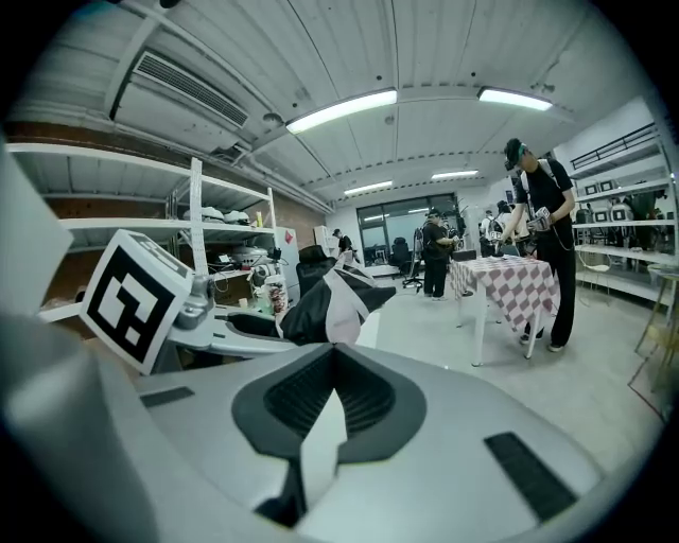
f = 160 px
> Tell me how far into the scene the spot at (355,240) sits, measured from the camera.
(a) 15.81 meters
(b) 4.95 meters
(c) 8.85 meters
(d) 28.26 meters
b
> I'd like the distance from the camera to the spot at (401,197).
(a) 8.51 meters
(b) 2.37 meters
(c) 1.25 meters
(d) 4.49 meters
d
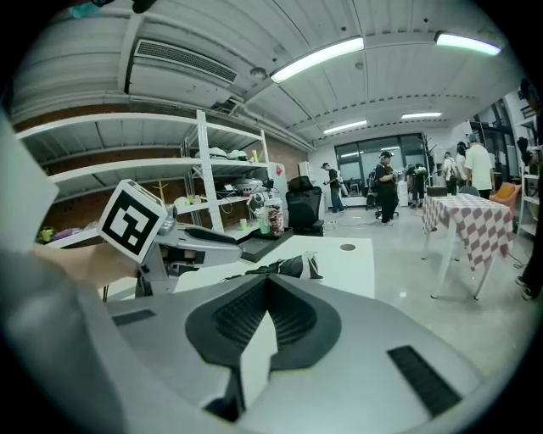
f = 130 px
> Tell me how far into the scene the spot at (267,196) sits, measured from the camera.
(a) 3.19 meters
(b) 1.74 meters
b
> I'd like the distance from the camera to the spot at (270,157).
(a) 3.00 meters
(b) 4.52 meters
a
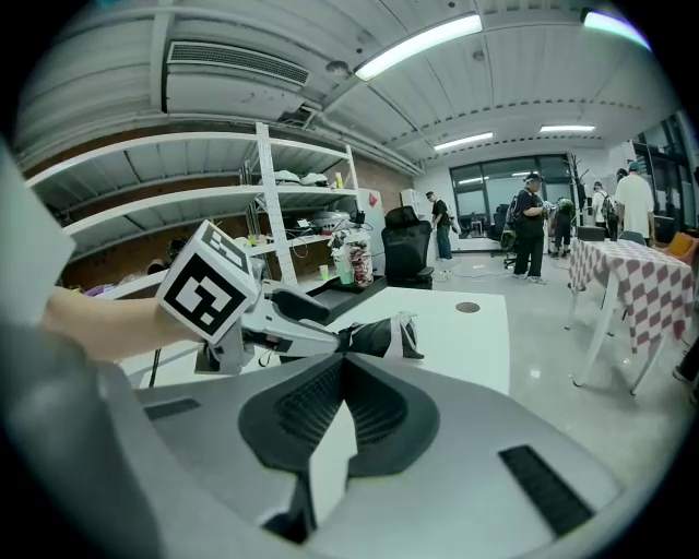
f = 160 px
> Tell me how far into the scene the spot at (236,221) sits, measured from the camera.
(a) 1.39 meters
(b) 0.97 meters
a
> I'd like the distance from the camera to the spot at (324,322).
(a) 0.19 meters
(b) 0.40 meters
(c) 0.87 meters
b
